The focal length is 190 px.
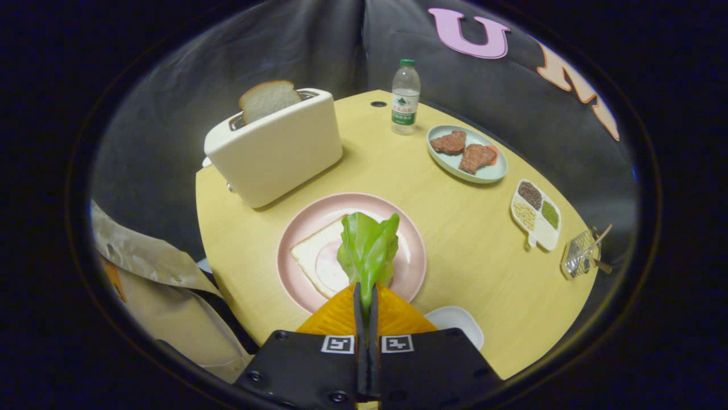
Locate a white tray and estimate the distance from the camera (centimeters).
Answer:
[458,322], 18.9 centimeters

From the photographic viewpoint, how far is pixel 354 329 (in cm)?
7.8

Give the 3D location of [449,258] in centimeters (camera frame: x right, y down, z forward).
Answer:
(12.0, 7.9, 25.5)

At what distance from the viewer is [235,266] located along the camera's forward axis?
24.4 cm

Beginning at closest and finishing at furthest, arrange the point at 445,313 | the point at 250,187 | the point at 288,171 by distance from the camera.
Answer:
the point at 445,313 < the point at 250,187 < the point at 288,171

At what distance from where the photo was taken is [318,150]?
29.2cm

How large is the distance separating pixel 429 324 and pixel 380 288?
0.182 ft

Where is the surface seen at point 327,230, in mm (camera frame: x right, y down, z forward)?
(-56, 29, 248)

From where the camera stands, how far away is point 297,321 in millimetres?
204

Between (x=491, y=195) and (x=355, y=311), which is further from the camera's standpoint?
(x=491, y=195)

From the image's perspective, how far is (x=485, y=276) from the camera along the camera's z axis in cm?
23.4

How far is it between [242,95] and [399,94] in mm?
589

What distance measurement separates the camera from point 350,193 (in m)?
0.28

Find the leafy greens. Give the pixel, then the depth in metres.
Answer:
[368,247], 0.143 metres

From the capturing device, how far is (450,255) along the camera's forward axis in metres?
0.26

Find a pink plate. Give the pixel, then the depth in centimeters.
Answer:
(293, 228), 25.6 centimeters

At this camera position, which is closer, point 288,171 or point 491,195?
point 288,171

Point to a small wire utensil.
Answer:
[581,252]

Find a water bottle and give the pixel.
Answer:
(405,97)

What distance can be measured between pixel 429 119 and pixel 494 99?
0.844 feet

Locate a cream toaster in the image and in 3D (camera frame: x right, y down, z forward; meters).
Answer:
(276, 151), at (-0.135, -0.102, 0.234)

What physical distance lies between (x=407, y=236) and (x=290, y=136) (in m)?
0.23

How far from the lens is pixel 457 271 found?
0.24 meters
